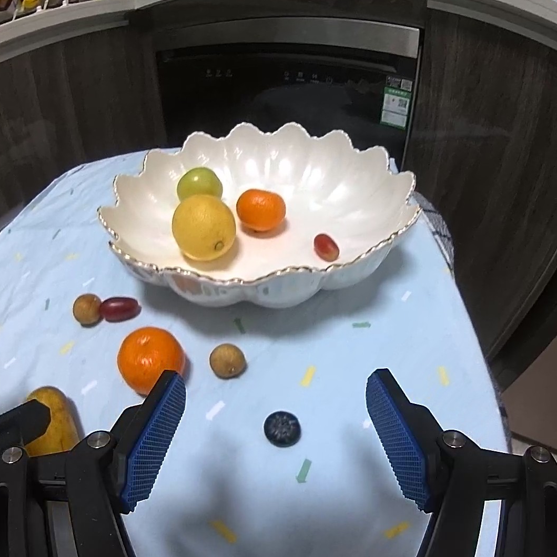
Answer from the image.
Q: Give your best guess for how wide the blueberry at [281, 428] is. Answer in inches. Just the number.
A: 0.8
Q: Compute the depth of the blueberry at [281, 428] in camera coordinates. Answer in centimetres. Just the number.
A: 17.3
